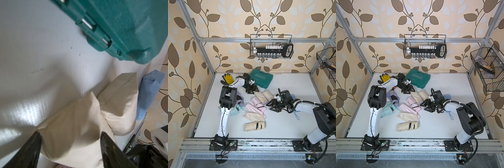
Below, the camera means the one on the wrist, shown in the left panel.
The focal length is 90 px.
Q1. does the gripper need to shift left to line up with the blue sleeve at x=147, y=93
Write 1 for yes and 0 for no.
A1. 0

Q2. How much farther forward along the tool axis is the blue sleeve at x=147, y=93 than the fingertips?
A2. About 7.3 inches, forward only.

